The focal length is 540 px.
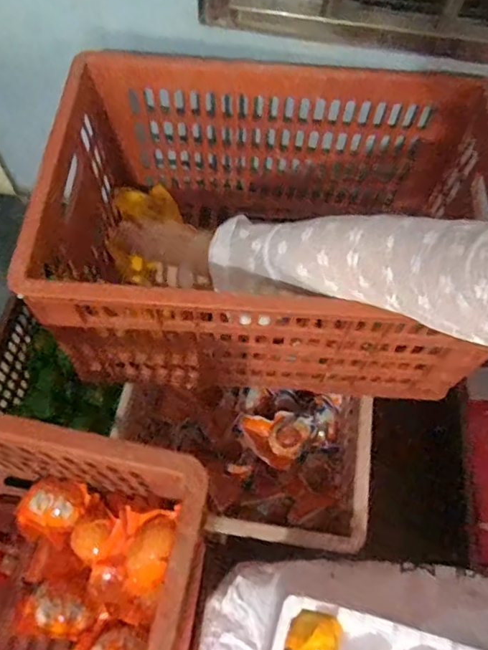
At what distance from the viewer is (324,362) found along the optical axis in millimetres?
621

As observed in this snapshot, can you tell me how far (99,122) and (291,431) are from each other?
0.469 metres

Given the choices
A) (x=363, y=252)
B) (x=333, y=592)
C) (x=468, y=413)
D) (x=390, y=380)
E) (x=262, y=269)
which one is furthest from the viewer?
(x=468, y=413)

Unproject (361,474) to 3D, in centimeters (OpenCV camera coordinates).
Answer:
(13.7, 17.0, 65.1)

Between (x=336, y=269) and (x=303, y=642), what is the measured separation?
34.3cm

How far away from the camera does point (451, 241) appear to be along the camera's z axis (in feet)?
1.160

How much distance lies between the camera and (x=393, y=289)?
393mm

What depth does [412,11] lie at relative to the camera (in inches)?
23.13

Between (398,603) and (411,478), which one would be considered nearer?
(398,603)

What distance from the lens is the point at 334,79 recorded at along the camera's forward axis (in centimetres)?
57.4

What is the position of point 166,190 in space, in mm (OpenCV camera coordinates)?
(-112, -199, 778)

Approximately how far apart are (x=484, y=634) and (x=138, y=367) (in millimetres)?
458

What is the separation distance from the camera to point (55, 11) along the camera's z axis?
1.908 ft

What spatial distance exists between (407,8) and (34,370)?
861mm

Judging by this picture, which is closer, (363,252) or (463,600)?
(363,252)

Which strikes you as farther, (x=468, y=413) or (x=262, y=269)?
(x=468, y=413)

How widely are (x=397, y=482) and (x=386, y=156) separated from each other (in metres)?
0.724

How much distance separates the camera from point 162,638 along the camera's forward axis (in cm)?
36.6

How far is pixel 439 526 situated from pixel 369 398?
1.990 ft

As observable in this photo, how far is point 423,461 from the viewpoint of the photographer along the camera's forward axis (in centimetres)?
115.2

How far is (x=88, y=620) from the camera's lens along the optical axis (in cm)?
55.3

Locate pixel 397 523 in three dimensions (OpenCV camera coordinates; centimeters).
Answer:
(31.5, 39.9, 115.0)

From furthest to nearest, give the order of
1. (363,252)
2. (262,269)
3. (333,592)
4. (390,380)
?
(390,380) → (333,592) → (262,269) → (363,252)
